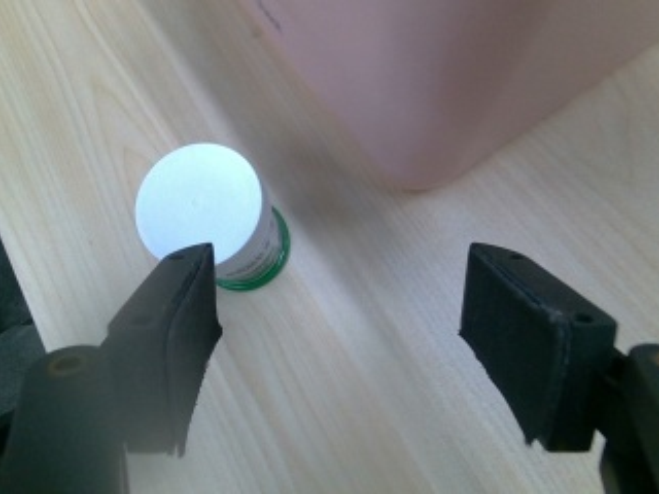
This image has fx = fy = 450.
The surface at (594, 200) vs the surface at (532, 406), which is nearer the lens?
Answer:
The surface at (532, 406) is closer to the camera.
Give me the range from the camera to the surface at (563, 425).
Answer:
The depth is 74 mm.
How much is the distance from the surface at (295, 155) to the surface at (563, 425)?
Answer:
Roughly 147 mm in a straight line.
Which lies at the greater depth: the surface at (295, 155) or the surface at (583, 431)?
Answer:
The surface at (295, 155).
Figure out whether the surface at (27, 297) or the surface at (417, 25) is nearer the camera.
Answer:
Looks like the surface at (417, 25).
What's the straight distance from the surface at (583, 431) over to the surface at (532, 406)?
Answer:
Around 8 mm.
